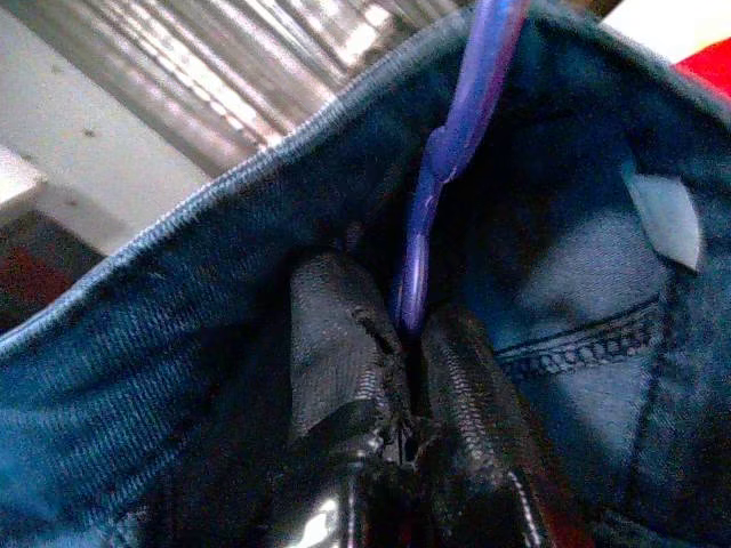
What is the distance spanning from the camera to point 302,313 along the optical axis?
82 millimetres

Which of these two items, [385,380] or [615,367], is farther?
[615,367]

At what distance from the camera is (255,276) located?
0.09 metres

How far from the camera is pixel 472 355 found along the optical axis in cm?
7.1

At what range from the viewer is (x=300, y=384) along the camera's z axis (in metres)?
0.07

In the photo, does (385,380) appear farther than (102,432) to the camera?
No

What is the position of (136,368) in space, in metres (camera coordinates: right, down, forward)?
(-0.045, 0.020, 0.091)

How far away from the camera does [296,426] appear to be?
0.207 feet

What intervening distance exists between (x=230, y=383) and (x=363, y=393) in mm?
51

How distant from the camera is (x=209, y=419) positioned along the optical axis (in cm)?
9.9

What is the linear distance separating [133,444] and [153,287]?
37 millimetres

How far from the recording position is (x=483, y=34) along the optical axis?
62 millimetres

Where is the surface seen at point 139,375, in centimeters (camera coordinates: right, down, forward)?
(-4.5, 2.2, 9.2)

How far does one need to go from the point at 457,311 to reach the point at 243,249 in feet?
0.14

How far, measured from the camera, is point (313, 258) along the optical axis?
0.09 metres

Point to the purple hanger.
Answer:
(440, 171)

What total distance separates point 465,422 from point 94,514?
8.3 cm
